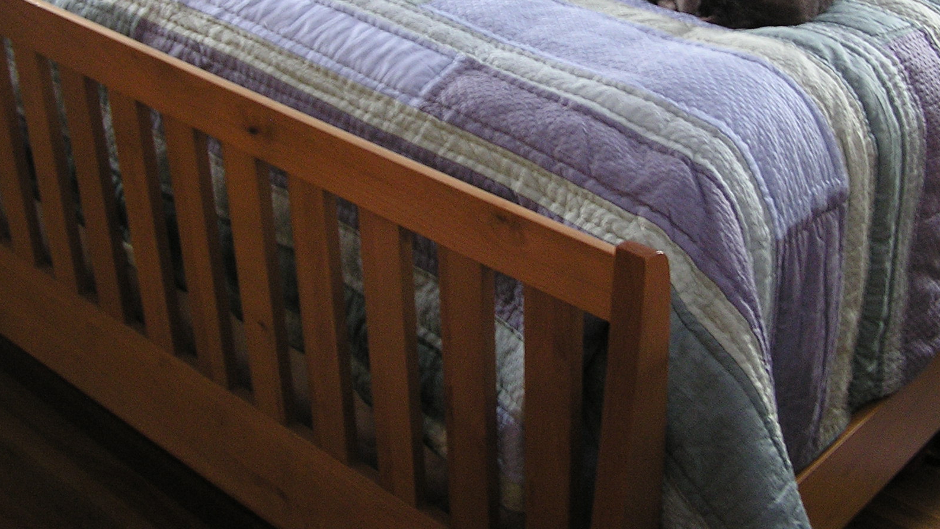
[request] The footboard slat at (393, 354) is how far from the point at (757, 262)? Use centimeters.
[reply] approx 48.8 cm
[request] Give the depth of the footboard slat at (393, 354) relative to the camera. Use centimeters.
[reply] I'd say 211.8 cm.
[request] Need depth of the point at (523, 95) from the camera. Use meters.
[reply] The camera is 2.174 m from the point at (523, 95).
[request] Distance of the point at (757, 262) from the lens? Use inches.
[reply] It's 83.0 in away.
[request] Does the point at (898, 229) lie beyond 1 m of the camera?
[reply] yes
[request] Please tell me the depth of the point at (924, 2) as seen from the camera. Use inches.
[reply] Somewhere near 98.9 in.
